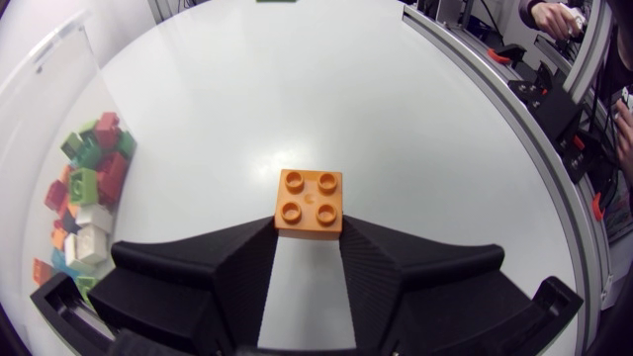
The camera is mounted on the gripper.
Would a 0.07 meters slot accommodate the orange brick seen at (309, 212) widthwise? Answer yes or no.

Yes.

